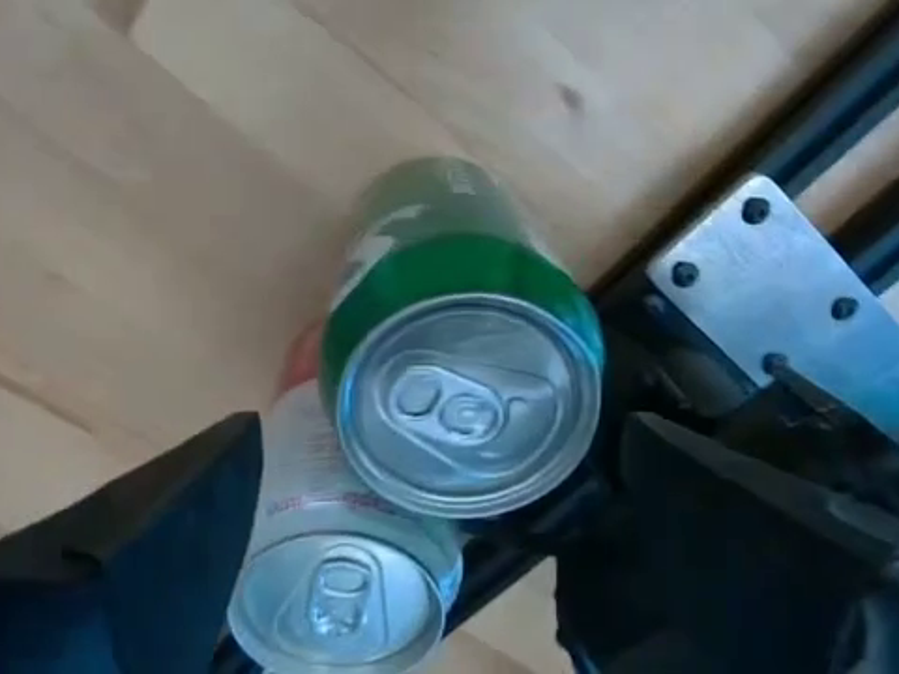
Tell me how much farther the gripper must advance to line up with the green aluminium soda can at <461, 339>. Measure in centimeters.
1.5
